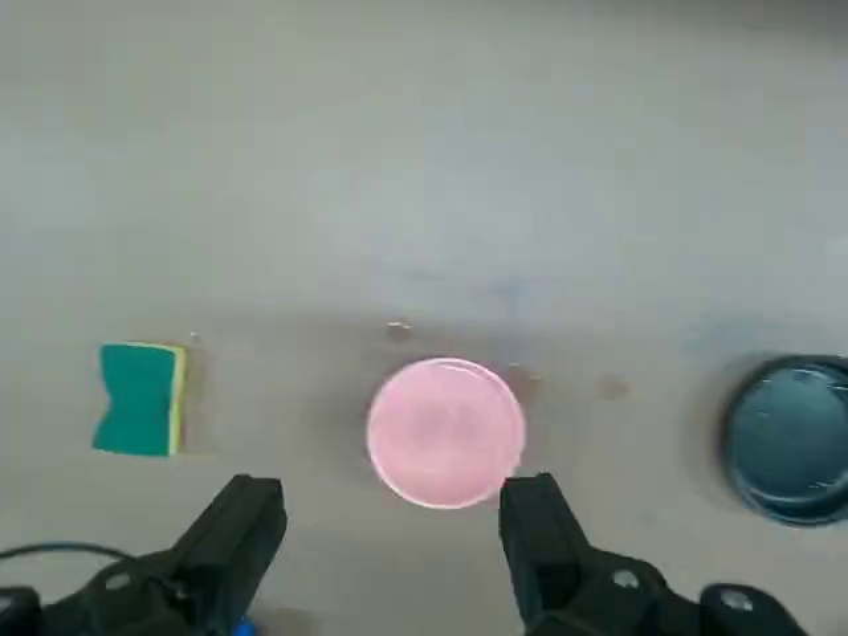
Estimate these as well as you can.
1. Suppose the image is cut in two down the middle and only the right piece is saved. Is the sponge in the saved piece?
No.
2. If the gripper is at the image centre, which way, right or left, must it move in the image to get away from the sponge?
Right.
